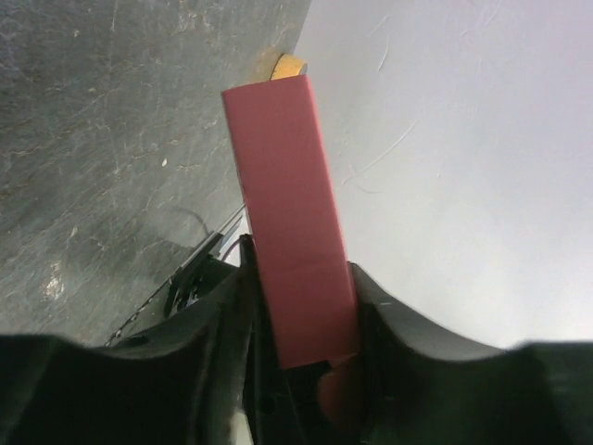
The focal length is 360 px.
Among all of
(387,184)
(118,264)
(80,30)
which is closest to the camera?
(80,30)

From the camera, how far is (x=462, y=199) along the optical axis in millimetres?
778

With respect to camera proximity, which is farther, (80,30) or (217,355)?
(80,30)

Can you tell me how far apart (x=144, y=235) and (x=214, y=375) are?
0.218m

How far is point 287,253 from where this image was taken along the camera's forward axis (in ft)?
0.374

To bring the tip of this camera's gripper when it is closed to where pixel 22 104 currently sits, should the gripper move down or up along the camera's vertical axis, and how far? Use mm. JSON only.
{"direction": "up", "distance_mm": 61}

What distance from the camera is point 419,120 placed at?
72.8 centimetres

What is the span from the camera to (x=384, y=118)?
0.729 meters

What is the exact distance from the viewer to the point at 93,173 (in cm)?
18.4

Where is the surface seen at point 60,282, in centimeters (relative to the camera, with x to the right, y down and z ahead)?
(-12.9, 3.1, 19.2)

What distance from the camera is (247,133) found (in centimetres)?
11.2

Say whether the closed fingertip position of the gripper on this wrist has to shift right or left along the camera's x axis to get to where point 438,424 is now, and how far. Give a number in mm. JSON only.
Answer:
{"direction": "right", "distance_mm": 24}

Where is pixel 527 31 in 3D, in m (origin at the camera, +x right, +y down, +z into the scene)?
(0.418, -0.356, 0.666)

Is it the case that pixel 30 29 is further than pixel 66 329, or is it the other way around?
pixel 66 329

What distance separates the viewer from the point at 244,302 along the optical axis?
0.128 m

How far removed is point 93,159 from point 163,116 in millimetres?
73

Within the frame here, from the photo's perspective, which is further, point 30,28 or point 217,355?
point 30,28

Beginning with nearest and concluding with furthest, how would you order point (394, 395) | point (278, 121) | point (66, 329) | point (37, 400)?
point (37, 400)
point (394, 395)
point (278, 121)
point (66, 329)

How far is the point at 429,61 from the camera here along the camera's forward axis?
27.29 inches

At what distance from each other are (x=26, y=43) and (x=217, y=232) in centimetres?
48.6

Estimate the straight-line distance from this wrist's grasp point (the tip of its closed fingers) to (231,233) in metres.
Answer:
0.583

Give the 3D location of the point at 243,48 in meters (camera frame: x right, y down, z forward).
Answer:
(-0.058, -0.170, 0.353)

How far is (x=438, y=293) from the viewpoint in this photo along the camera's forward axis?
863 mm

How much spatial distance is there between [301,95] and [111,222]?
0.167 metres

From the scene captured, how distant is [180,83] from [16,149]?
135mm

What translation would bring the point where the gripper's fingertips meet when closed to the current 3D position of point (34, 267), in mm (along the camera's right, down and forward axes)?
(-121, 1, 16)

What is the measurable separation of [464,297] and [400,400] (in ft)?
2.901
